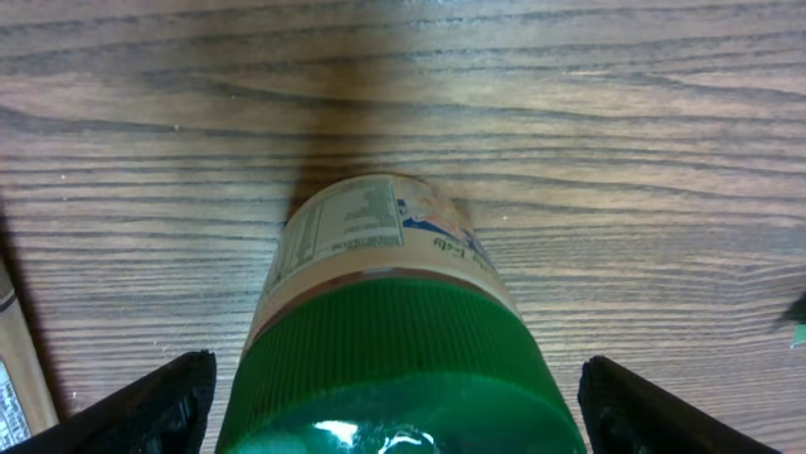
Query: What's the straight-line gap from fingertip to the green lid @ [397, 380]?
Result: Roughly 0.034 meters.
